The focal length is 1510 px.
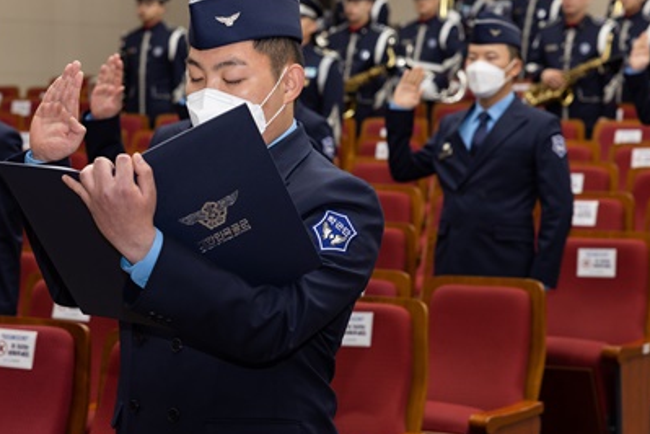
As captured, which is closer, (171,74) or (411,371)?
(411,371)

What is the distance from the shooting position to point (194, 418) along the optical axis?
7.50 feet

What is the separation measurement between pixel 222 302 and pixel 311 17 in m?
6.87

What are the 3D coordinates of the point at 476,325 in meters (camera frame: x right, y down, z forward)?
(0.47, 0.34, 4.74)

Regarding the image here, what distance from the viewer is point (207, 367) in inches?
90.2

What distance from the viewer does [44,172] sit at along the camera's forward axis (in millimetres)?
2158

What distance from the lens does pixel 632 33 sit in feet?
38.6

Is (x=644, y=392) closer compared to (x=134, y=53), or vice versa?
(x=644, y=392)

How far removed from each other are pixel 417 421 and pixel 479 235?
4.51 feet

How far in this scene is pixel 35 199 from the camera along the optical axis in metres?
2.26

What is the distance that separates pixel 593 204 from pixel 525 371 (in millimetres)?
1842

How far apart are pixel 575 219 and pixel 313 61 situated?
7.94 feet

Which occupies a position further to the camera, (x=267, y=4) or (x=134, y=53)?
(x=134, y=53)

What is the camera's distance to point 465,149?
17.8ft

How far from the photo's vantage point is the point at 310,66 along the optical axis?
8358 mm

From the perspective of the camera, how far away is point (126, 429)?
2.37 meters

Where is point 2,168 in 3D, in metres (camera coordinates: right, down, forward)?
(-0.49, -0.07, 2.29)

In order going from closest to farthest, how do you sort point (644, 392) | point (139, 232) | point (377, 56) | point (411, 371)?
point (139, 232), point (411, 371), point (644, 392), point (377, 56)

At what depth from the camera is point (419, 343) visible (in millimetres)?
4170

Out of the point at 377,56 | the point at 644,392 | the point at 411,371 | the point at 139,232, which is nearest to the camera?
the point at 139,232

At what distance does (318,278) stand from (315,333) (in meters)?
0.08

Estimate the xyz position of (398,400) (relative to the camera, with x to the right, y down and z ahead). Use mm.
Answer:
(203, 508, 4182)

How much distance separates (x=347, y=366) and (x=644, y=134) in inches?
225
